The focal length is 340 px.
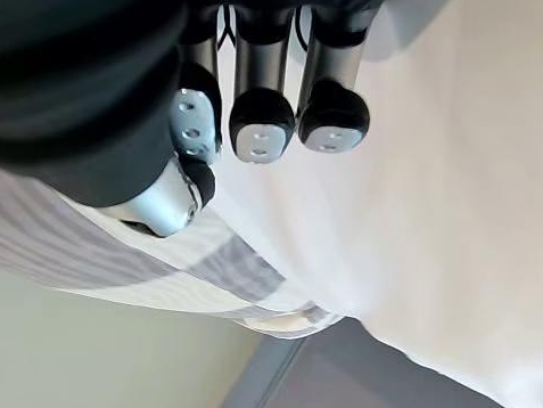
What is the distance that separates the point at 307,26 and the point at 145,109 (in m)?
0.10

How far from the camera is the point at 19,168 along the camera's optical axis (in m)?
0.06

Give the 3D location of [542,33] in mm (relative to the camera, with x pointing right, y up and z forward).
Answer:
(87, 55, 120)

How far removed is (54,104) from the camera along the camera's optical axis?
47 mm

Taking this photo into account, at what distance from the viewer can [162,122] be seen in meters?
0.07

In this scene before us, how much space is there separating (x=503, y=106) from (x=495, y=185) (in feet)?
0.13

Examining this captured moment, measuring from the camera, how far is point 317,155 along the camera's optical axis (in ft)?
0.63

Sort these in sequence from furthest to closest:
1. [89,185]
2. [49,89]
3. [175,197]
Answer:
[175,197] → [89,185] → [49,89]

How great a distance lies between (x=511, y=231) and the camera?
0.580ft

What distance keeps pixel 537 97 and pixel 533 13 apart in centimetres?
3.0

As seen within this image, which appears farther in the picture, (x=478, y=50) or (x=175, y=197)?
(x=478, y=50)

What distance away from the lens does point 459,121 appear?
0.15m

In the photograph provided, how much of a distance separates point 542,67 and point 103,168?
14.5cm

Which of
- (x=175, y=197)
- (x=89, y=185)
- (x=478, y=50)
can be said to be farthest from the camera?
(x=478, y=50)

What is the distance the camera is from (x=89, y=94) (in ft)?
0.16

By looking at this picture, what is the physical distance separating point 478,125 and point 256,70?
0.10 meters

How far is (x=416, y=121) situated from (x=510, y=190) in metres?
0.05

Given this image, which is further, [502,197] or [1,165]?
[502,197]

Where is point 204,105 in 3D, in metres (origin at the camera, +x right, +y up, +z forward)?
(-0.019, 0.028, 0.095)

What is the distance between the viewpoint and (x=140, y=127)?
59mm

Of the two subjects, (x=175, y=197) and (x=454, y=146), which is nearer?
(x=175, y=197)

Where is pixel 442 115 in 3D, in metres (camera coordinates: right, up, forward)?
(0.072, 0.037, 0.155)

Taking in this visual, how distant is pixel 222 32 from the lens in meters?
0.15
